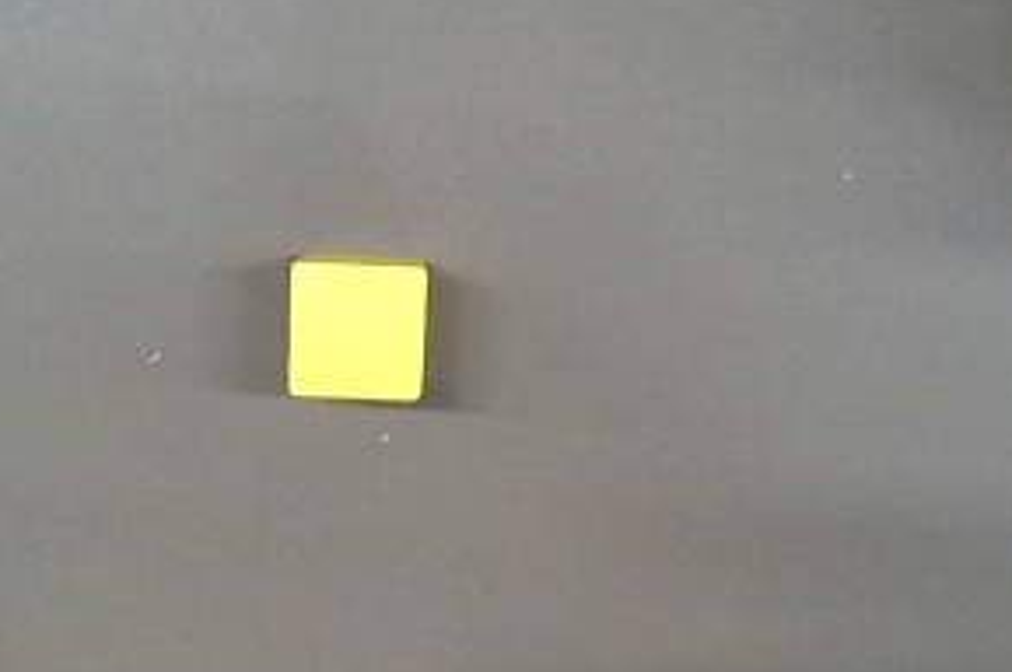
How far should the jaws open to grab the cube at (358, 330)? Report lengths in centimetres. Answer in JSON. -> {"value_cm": 5.4}
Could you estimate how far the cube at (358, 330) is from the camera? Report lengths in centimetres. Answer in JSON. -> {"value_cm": 50.3}
